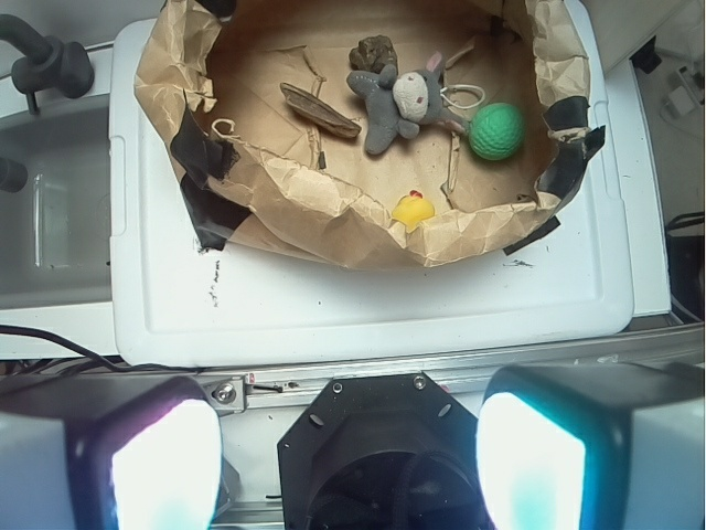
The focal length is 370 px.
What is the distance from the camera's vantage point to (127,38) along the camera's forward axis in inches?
12.20

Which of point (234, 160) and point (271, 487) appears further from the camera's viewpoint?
point (271, 487)

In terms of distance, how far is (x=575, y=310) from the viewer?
0.283m

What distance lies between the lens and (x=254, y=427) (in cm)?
28.7

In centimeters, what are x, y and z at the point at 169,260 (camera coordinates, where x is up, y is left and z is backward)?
(0.8, 13.6, -29.5)

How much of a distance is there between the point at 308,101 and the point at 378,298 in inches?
6.35

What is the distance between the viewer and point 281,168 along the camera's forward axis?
0.179m

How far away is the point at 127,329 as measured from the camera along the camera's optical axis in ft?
0.960

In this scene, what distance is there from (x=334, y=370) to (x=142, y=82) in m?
0.234

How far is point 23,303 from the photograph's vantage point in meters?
0.311

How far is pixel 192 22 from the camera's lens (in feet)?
0.663

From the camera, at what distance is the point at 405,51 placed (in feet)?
0.955

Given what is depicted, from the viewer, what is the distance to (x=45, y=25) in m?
0.294

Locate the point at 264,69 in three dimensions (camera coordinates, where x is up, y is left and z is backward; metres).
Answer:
(0.167, 0.059, -0.295)

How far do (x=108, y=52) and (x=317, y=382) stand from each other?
35.1cm

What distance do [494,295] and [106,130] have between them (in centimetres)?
36.6

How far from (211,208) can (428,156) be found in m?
0.174

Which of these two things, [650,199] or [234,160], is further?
[650,199]

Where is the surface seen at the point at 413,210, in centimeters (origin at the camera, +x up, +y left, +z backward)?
(4.4, -5.6, -26.4)

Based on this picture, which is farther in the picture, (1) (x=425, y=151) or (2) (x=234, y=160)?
(1) (x=425, y=151)

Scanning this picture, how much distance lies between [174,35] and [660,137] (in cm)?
39.1
